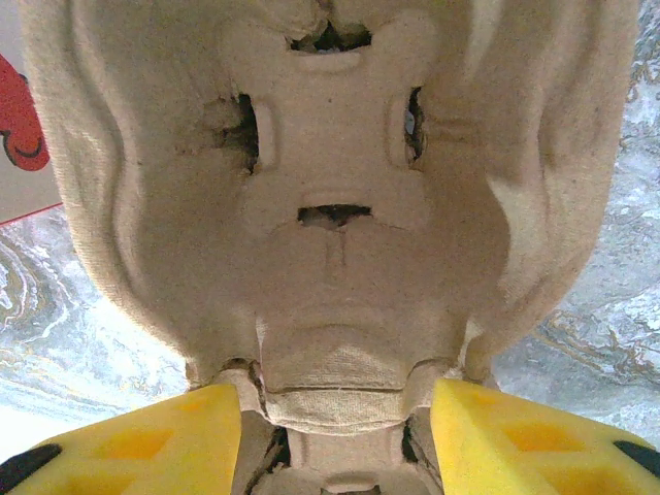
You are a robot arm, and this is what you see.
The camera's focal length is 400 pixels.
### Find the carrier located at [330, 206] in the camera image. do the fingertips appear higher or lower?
Lower.

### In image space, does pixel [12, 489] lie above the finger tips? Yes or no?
No.

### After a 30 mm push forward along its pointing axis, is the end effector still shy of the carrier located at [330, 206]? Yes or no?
Yes.

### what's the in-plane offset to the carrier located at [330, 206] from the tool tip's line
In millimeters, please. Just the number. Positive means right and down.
-1, -31

